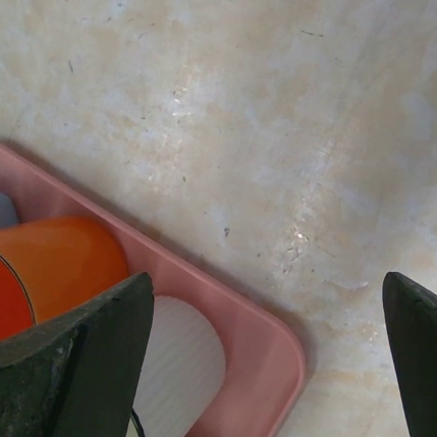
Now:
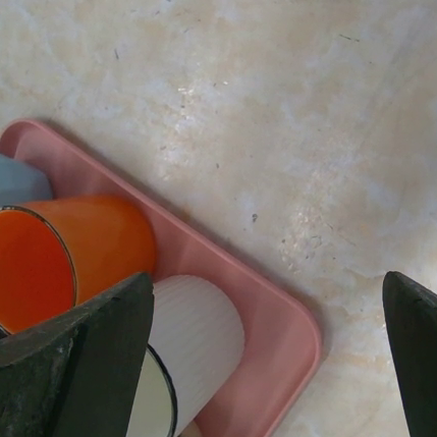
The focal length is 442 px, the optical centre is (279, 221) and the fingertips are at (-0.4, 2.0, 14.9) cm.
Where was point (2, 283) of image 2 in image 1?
out of view
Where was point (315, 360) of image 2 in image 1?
[300, 378]
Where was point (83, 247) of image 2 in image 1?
[40, 278]
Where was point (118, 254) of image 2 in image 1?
[83, 280]
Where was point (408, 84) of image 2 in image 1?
[378, 79]
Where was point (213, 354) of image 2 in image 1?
[193, 379]
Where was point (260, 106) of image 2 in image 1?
[223, 113]
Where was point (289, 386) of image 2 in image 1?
[276, 407]
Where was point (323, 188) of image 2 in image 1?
[296, 197]
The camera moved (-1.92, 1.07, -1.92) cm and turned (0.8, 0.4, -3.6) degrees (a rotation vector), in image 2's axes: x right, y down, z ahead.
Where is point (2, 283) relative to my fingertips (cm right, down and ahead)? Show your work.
In image 1: out of view, so can't triangulate
Estimated depth ≈ 28.9 cm
Right of the camera ≈ -18.3 cm
Down from the camera ≈ 4.1 cm
Offset = (right, down, depth) − fingertips = (-18.3, 4.1, 28.9) − (-0.4, 2.0, 14.9) = (-17.9, 2.1, 14.0) cm
If I closed now, would that point be between the fingertips? no
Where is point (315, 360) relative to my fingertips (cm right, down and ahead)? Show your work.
In image 1: (300, 378)
Lens distortion: small
Without the rotation = (300, 378) rotated by (-0.8, -0.4, 3.6) degrees = (287, 386)
Disparity in x = 287 − 315 = -28 px
Pixels from centre = 287 − 279 = 8 px
Depth = (focal length × move right − pixels from centre × move ahead) ÷ disparity = (442 × (-1.92) − 8 × (-1.92)) ÷ (-28) = (-848.64 − (-15.36)) ÷ (-28) = -833.28 ÷ (-28) = 29.8 cm
Right of the camera = (x − centre x) × depth ÷ focal length = (315 − 279) × 29.8 ÷ 442 = 2.4 cm
Down from the camera = (y − centre y) × depth ÷ focal length = (360 − 221) × 29.8 ÷ 442 = 9.4 cm
Offset = (right, down, depth) − fingertips = (2.4, 9.4, 29.8) − (-0.4, 2.0, 14.9) = (2.8, 7.4, 14.9) cm
If I closed now, would that point be between the fingertips? no
